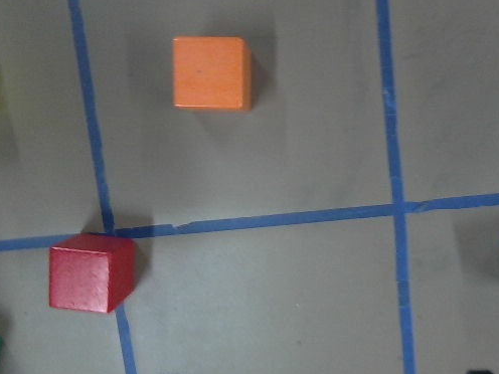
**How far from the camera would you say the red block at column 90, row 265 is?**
35.5 cm

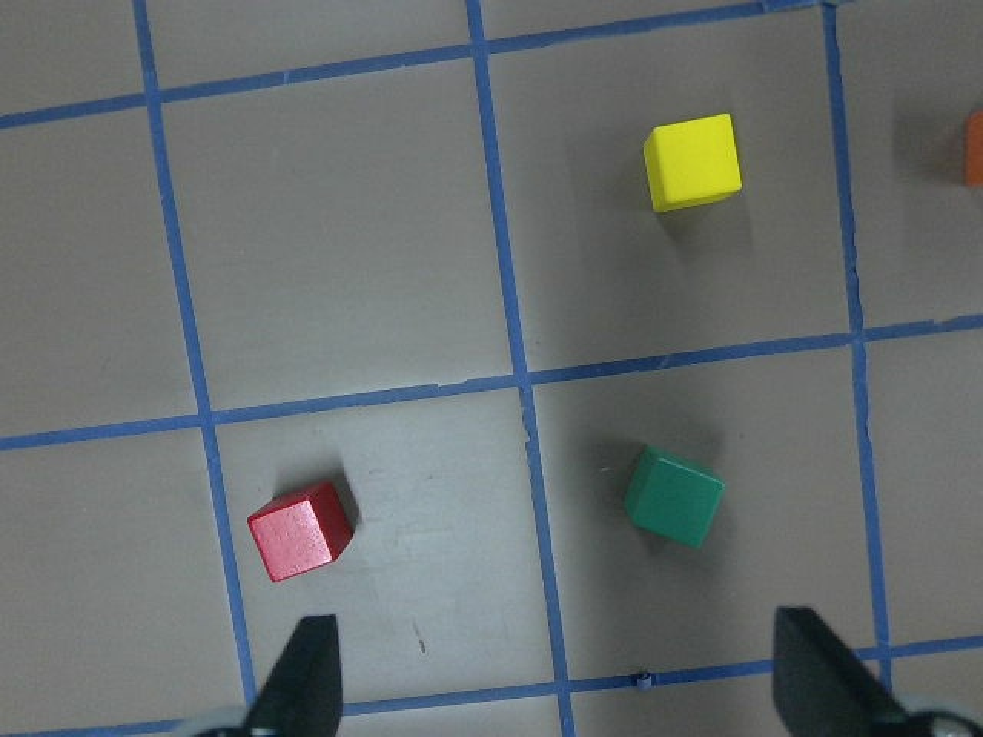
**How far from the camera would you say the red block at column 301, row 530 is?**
48.6 cm

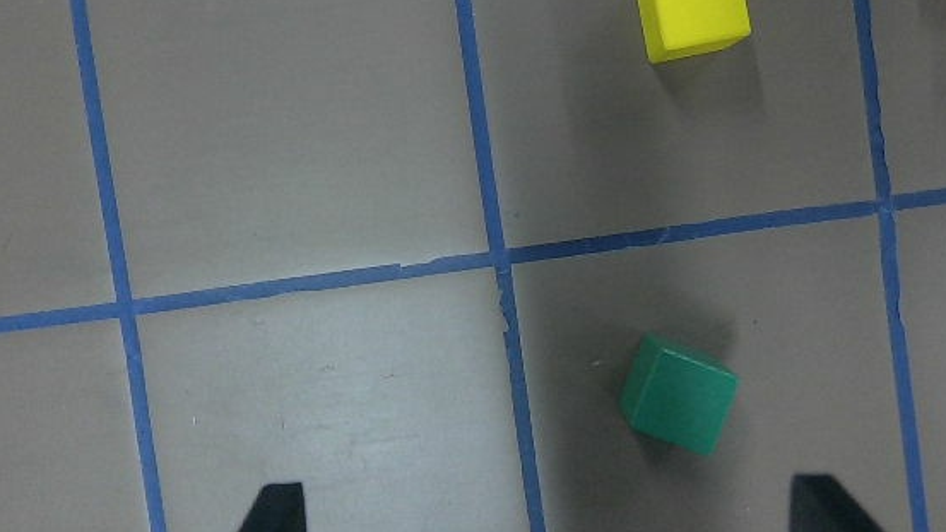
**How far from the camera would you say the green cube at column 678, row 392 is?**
44.5 cm

